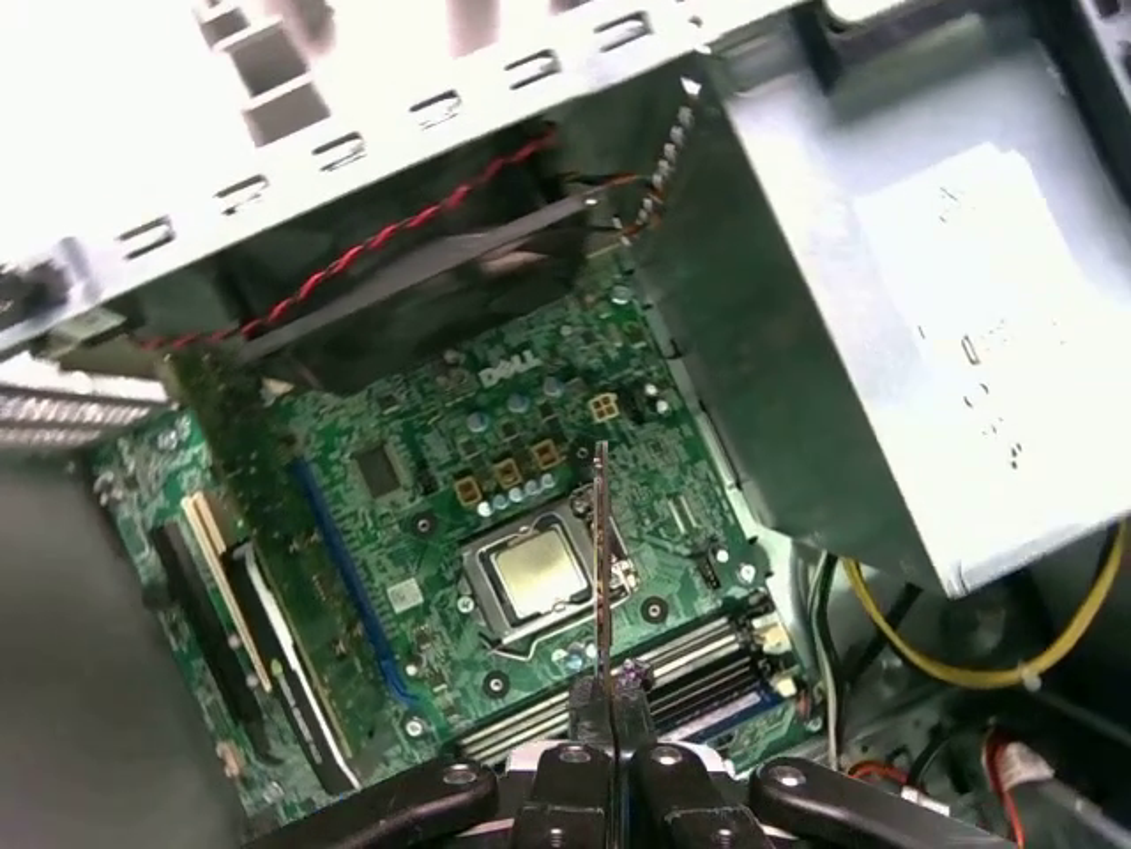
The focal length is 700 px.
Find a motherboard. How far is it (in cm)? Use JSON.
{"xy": [363, 565], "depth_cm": 30.0}
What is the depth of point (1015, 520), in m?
0.165
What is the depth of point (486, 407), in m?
0.303
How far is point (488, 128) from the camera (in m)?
0.148
